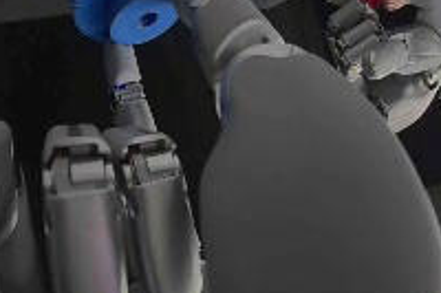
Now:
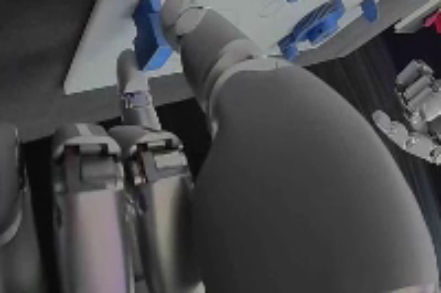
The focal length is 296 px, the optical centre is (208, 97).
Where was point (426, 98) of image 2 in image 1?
[372, 47]
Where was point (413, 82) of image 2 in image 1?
[353, 26]
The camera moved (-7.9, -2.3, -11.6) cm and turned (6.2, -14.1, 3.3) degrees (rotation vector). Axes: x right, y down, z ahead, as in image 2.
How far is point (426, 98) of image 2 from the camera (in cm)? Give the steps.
Same point in image 1: (372, 47)
Lens distortion: too large to triangulate
Depth ≈ 29.9 cm
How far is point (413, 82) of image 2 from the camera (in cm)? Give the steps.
Same point in image 1: (353, 26)
Lens distortion: too large to triangulate
Depth ≈ 33.8 cm
